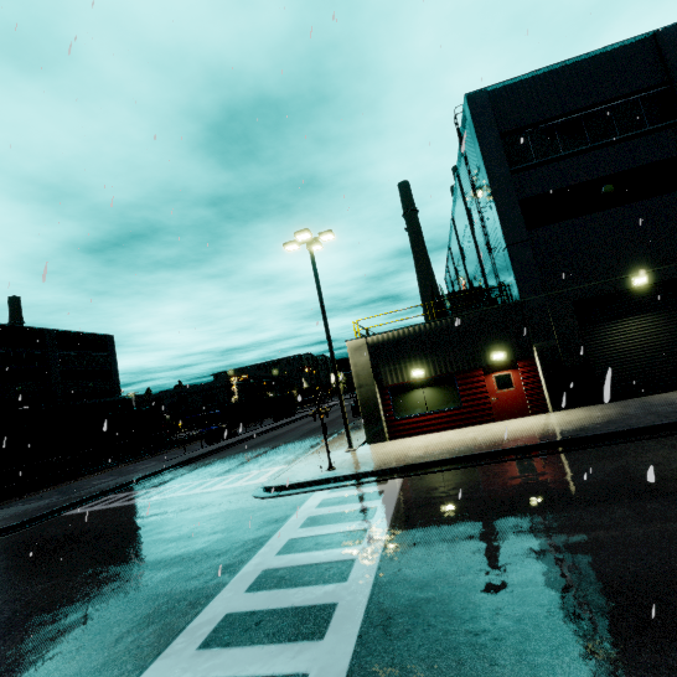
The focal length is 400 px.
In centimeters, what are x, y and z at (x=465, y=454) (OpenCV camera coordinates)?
(398, 364, 1235)

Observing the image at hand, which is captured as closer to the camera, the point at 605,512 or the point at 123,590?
the point at 605,512

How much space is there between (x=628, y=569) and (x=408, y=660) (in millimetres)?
3205

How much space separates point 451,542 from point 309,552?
9.45 ft

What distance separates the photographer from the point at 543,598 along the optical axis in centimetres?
506

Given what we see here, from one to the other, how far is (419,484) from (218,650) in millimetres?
6984

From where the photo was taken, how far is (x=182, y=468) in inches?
1045

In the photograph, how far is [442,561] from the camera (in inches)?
259

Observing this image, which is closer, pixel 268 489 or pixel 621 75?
pixel 268 489

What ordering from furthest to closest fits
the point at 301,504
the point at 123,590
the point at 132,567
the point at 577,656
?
1. the point at 301,504
2. the point at 132,567
3. the point at 123,590
4. the point at 577,656

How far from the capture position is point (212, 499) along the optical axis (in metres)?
15.1

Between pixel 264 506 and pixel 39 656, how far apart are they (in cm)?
653

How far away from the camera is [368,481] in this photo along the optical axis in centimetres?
1252

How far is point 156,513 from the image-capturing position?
14.6 meters

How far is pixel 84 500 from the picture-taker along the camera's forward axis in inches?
800

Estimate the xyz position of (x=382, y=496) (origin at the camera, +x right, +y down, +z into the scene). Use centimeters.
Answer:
(121, 432, 1083)

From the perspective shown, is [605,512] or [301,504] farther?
[301,504]

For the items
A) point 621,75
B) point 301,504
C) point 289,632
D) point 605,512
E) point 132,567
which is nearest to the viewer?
point 289,632

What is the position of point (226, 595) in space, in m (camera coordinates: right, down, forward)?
(-1.95, 4.50, 7.02)

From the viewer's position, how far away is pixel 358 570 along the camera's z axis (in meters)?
6.87

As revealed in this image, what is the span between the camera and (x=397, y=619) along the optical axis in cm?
529

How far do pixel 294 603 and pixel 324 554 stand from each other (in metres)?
1.63

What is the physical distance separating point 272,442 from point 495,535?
25.7 metres
